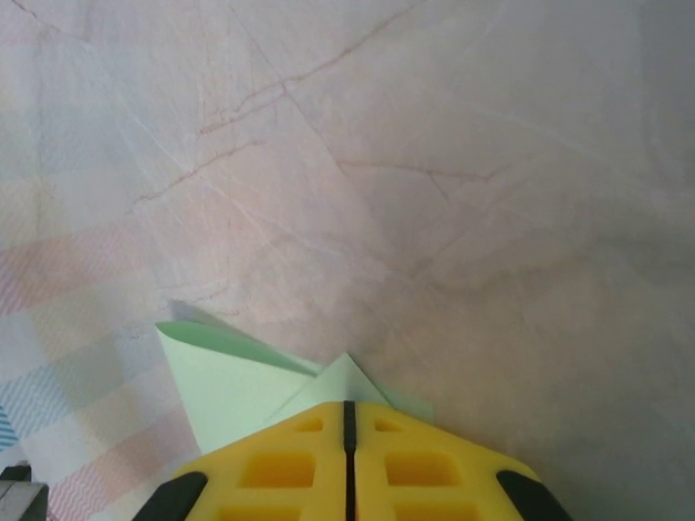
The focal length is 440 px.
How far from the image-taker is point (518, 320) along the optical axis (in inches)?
2.53

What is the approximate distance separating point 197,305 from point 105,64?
6.9cm

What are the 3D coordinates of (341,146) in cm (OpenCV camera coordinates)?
(-0.1, -1.9, 7.4)

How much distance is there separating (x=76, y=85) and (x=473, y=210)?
125mm

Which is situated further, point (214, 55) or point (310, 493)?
point (214, 55)

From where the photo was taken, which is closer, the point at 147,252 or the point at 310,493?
the point at 310,493

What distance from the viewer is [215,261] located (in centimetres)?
11.1

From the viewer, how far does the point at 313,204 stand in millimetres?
82

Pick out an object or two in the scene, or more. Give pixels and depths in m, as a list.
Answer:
- paper [232,382]: 0.122 m

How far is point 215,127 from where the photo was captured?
0.093m

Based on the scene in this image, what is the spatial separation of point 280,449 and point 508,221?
0.050 metres

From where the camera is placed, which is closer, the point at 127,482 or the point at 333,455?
the point at 333,455

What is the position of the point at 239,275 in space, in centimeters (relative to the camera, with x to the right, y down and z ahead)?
(-2.6, 0.4, 10.6)

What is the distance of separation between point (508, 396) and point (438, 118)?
0.146 feet

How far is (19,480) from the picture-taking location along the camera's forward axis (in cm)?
15.4

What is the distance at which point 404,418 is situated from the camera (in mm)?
80

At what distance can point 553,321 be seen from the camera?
61 millimetres

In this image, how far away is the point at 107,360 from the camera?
0.197 metres
